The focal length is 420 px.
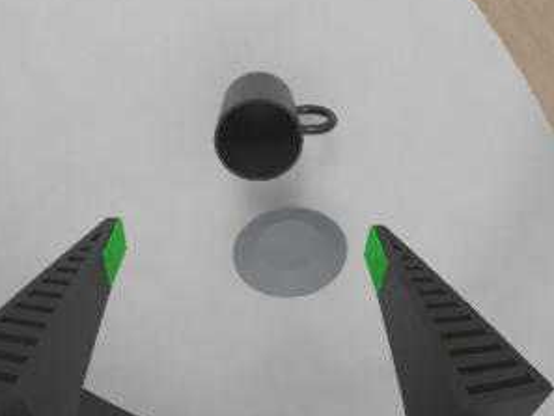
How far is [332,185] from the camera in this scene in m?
0.488

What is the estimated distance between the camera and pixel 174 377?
67.7cm

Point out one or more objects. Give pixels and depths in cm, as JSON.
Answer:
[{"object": "plate", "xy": [290, 252], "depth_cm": 53.2}, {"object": "mug", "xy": [263, 127], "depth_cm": 44.3}]

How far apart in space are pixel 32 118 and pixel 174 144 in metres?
0.178

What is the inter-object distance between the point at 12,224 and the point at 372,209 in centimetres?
48.8

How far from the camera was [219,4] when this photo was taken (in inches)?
14.77

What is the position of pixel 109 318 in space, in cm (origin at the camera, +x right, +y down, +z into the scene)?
(-25.8, 17.4, 59.5)

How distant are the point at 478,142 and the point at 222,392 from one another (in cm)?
58.6

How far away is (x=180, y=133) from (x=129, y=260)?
0.658ft

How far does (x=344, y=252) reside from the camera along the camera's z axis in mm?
513

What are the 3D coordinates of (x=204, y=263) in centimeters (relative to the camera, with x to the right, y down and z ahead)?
(-9.6, 7.4, 54.2)

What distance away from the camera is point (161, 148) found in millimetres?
454

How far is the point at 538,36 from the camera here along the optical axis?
3.157 ft

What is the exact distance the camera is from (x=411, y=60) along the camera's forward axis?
412 mm

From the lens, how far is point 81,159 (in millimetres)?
456
